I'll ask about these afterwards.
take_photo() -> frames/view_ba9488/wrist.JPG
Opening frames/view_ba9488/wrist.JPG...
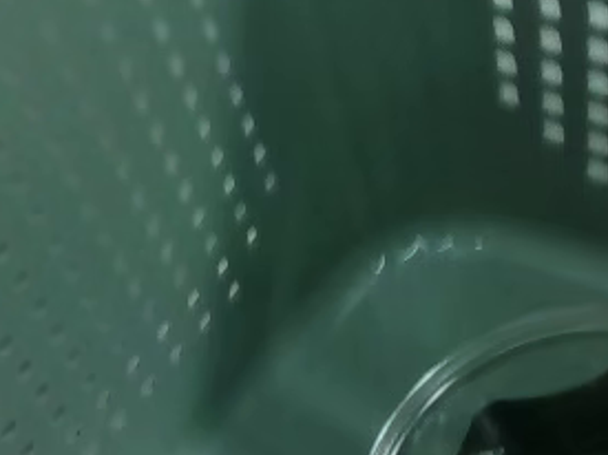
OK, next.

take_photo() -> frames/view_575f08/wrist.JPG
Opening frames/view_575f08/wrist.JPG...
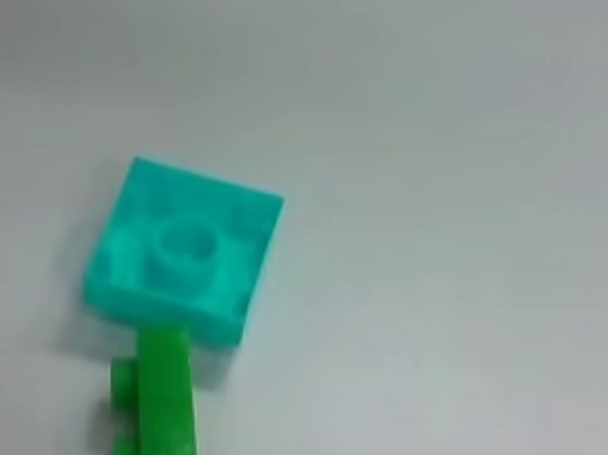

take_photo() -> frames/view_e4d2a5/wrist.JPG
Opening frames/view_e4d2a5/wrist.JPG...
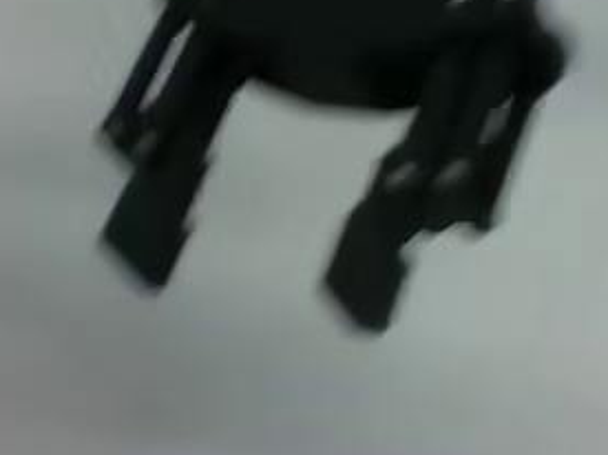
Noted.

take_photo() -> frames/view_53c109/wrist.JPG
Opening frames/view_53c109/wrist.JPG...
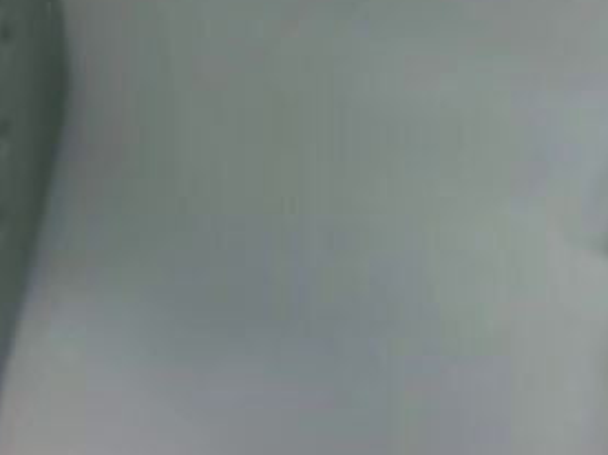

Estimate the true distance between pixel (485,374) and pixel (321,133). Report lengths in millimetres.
That's roughly 51 mm.

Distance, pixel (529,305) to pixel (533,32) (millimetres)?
About 52 mm apart.

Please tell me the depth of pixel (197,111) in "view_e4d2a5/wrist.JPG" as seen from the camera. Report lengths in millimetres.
About 310 mm from the camera.

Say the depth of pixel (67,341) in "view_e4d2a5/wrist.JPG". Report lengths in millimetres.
Somewhere near 409 mm.

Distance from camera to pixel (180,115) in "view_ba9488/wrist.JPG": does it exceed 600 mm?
No

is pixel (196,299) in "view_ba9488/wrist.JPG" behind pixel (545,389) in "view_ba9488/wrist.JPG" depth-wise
Yes

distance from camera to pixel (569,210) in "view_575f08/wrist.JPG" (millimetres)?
290 mm, roughly.

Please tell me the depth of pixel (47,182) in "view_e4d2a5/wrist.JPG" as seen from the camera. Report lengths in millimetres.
It's roughly 469 mm from the lens.

